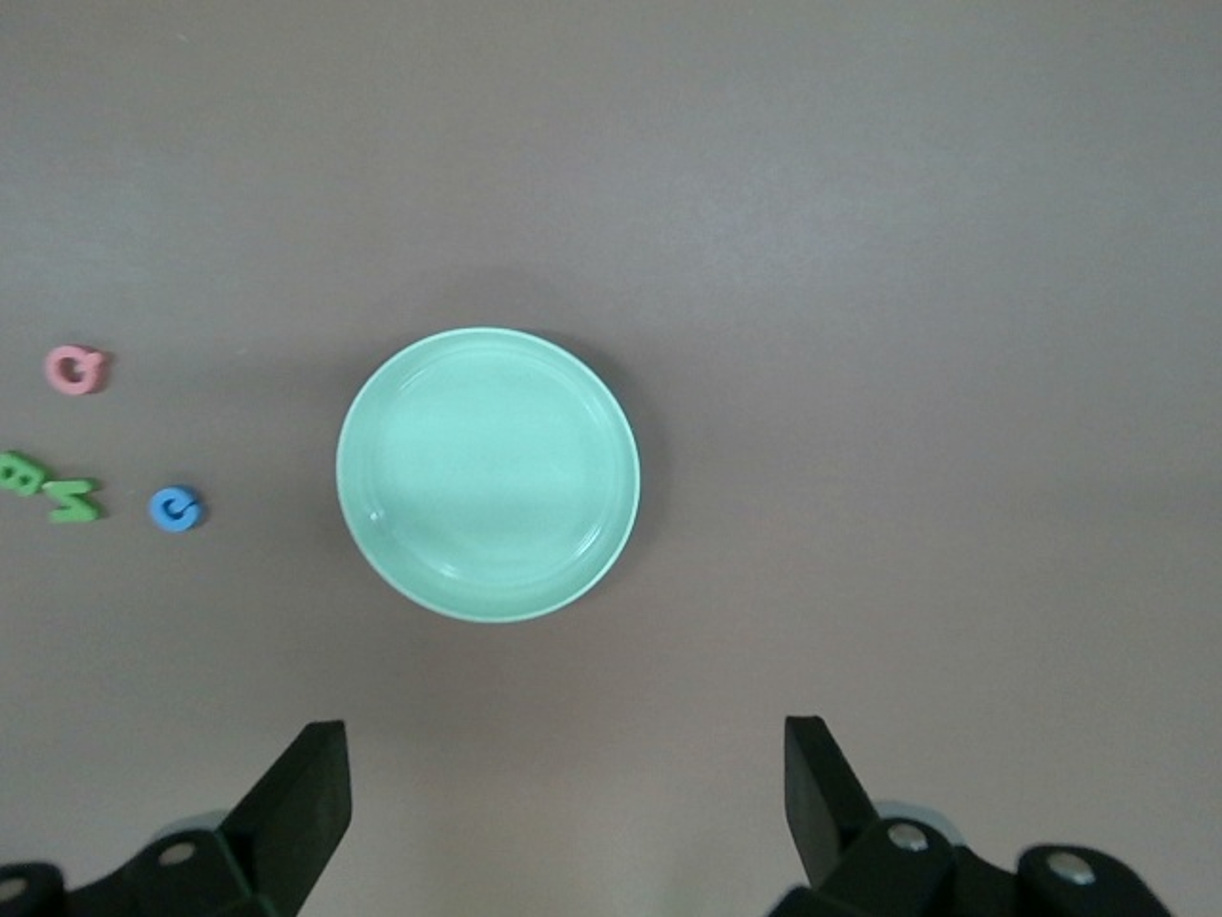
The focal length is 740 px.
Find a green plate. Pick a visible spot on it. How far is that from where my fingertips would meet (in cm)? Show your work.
Where the fingertips would meet: pixel (566, 730), depth: about 16.4 cm
Green plate: pixel (489, 467), depth: about 50.1 cm
Ahead = object depth - fingertip depth = 50.1 - 16.4 = 33.7 cm
Right of the fingertips: about -7.4 cm
Down from the fingertips: about -5.6 cm
Distance = sqrt(ahead^2 + right^2 + down^2) = sqrt(33.7^2 + (-7.4)^2 + (-5.6)^2) = 35.0 cm
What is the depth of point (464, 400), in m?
0.490
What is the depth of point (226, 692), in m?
0.548
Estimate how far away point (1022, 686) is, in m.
0.533
